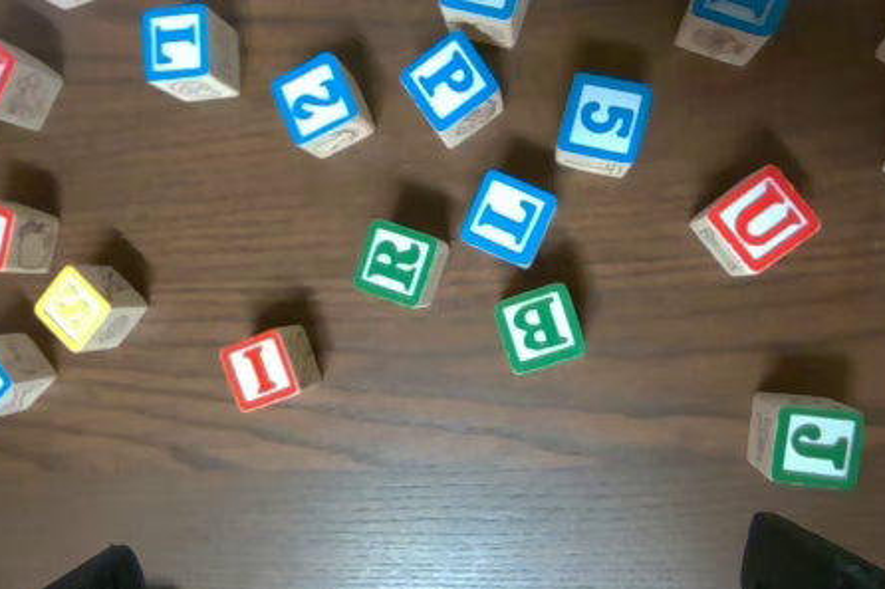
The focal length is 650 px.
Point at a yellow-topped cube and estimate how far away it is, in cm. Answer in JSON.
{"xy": [88, 308], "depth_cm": 29.1}
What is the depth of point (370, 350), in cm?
30.0
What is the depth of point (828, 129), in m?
0.26
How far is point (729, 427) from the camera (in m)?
0.27
